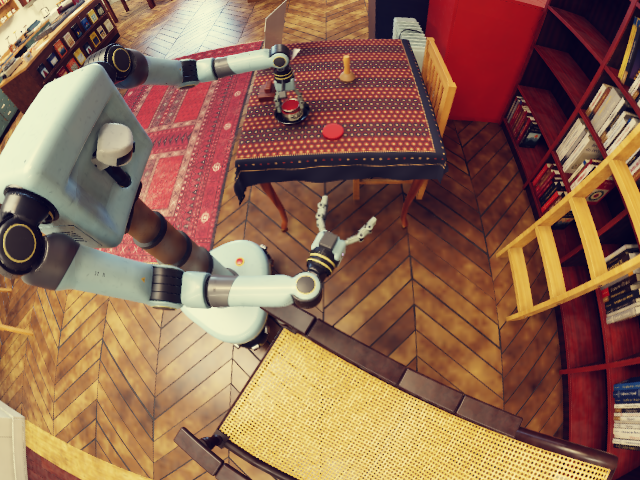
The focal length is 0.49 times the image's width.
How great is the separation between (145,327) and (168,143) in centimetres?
143.2

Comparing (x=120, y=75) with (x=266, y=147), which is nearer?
(x=120, y=75)

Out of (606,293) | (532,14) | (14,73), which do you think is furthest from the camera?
(14,73)

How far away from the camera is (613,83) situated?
86.3cm

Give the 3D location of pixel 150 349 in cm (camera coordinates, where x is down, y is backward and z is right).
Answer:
(63.5, -155.3, -98.2)

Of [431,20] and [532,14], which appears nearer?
[532,14]

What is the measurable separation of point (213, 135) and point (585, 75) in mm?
2568

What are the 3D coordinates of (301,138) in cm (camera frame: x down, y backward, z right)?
(-37.1, -110.0, -6.8)

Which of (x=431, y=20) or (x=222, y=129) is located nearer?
(x=431, y=20)

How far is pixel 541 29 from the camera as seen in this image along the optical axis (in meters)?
1.194

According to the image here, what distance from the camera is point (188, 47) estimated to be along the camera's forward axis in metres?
2.911

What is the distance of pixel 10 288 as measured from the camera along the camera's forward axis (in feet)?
6.013

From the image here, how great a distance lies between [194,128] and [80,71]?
6.410 feet

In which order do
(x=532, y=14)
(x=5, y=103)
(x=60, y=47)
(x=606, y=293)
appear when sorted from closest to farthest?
(x=606, y=293) < (x=532, y=14) < (x=60, y=47) < (x=5, y=103)

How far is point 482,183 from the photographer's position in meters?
1.796

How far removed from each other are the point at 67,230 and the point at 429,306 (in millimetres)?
1537

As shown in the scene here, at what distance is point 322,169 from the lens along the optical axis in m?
1.130

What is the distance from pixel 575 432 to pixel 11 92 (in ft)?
20.092

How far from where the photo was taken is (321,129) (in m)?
1.110

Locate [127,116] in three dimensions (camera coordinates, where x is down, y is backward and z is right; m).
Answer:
(-0.281, -0.580, -0.438)

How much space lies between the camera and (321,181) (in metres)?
1.179

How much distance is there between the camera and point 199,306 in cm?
63.3

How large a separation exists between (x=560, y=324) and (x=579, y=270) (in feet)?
1.138
